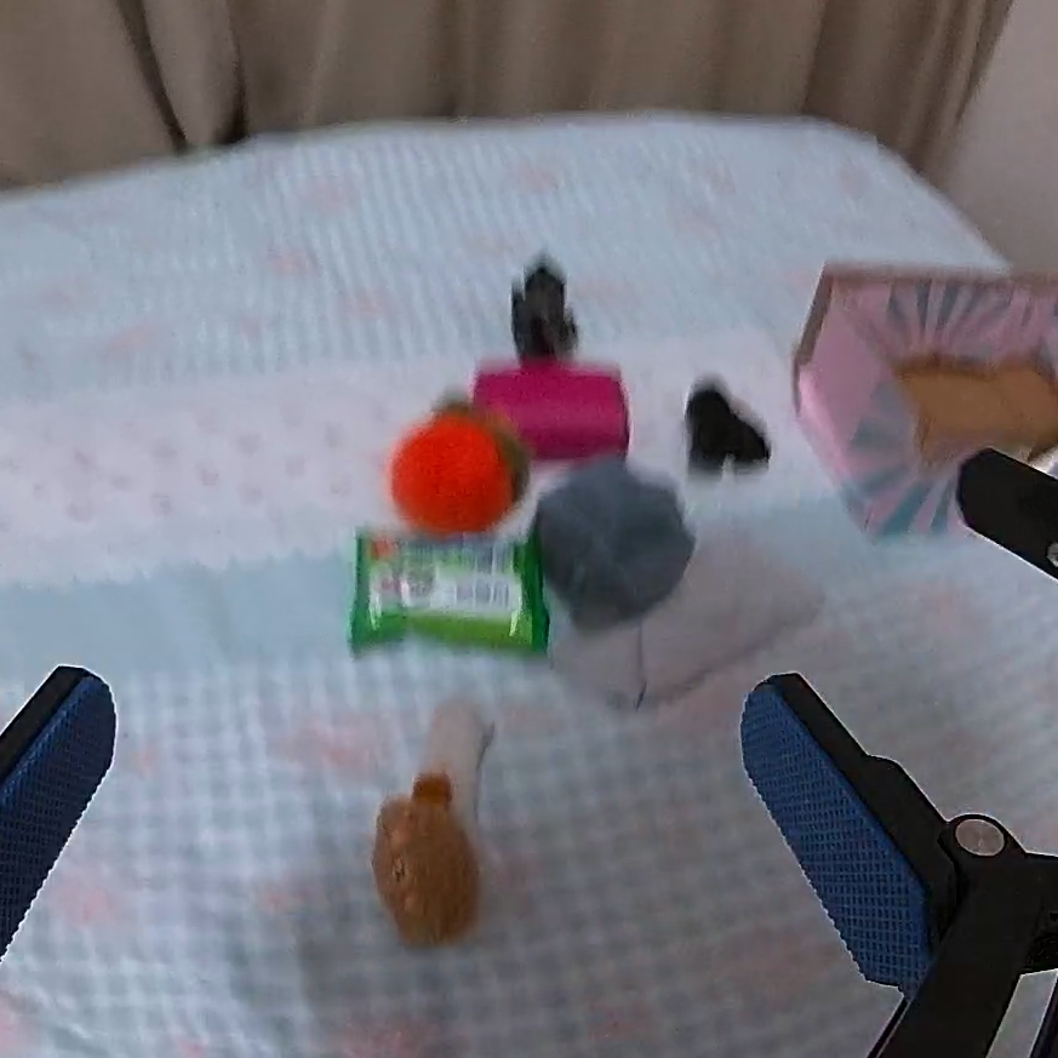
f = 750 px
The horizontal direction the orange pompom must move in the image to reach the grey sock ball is right.
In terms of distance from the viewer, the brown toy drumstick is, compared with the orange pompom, closer.
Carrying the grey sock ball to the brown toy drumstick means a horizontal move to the left in the frame.
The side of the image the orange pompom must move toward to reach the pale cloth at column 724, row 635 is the right.
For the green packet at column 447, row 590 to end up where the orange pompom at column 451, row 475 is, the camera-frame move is 0.1 inches to the right, 2.6 inches up and 1.0 inches forward.
